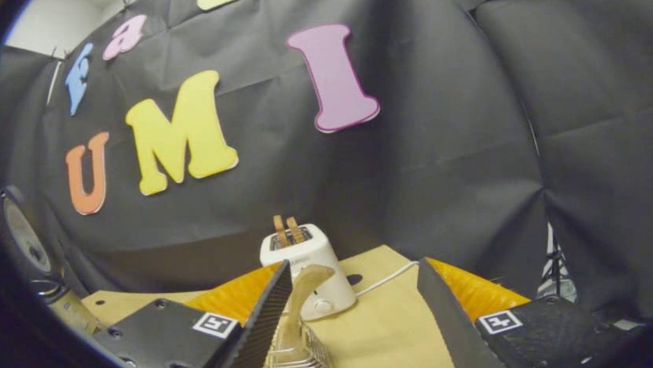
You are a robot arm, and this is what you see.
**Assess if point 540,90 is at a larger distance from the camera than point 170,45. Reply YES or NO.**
NO.

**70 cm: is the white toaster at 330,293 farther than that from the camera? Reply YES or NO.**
NO.

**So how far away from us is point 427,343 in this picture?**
24.9 cm.

